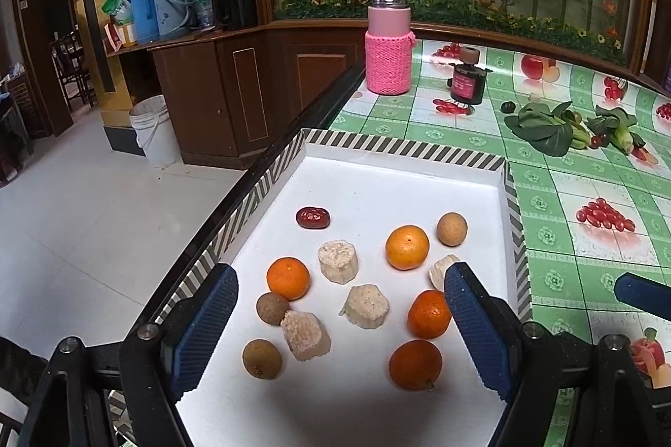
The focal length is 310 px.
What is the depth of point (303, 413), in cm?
14.8
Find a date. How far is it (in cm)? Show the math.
Position in the image: (309, 217)
Endpoints: (295, 217), (329, 217)
Apparent span = 329 - 295 = 34 px
True span: about 2.9 cm
Distance from the camera = focal length * true span / apparent span = 310 * 2.9 / 34 = 26.4 cm
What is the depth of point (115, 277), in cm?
105.8
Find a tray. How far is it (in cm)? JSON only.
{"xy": [325, 435], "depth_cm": 13.7}
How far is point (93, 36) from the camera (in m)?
1.350
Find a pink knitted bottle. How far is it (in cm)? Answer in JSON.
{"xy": [387, 39], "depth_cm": 43.8}
